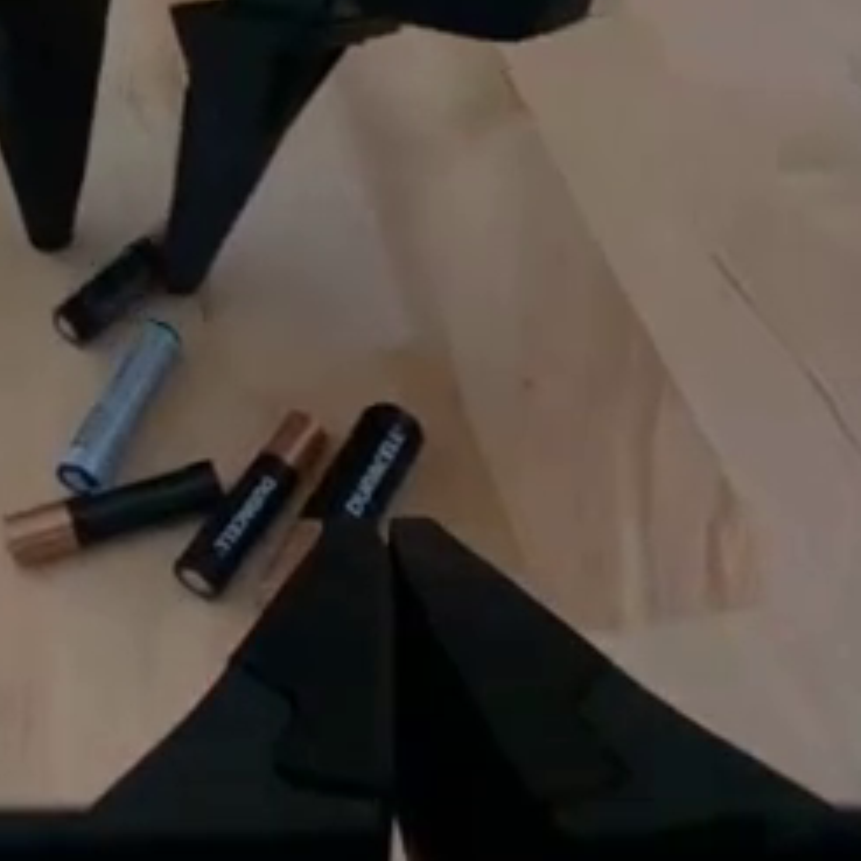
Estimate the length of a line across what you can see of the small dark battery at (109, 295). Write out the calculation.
Real span ≈ 3.1 cm
Edge pixels: (61, 335), (158, 255)
Span in the image = sqrt((158 - 61)^2 + (335 - 255)^2) = 126 px
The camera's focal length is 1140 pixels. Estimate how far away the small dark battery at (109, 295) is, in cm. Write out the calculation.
Distance = focal length * real span / span in the image = 1140 * 3.1 / 126 = 28.0 cm
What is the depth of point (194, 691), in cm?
20.6
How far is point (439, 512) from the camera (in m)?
0.228
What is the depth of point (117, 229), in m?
0.289
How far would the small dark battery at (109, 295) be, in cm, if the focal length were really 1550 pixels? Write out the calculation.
Distance = focal length * real span / span in the image = 1550 * 3.1 / 126 = 38.1 cm
